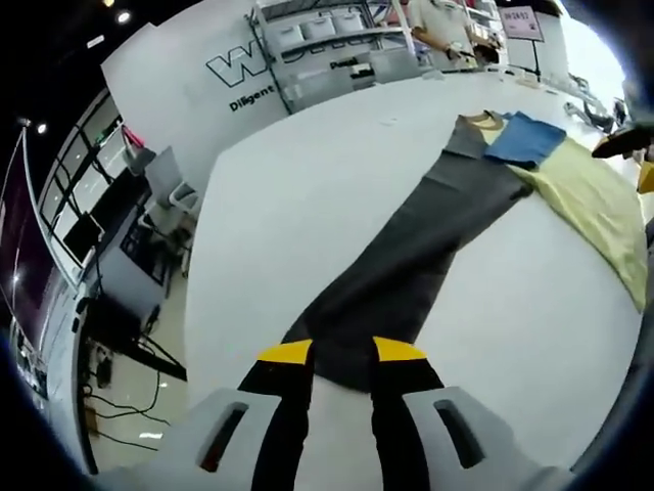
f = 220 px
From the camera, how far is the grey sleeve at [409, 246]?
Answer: approximately 18.9 cm
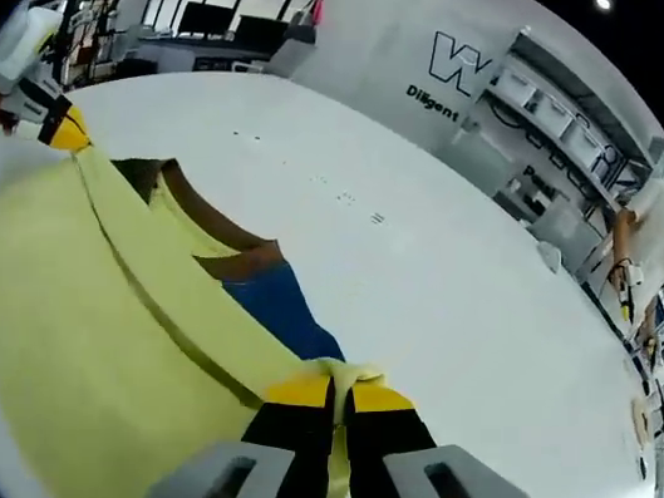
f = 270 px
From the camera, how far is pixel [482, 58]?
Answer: approximately 161.2 cm
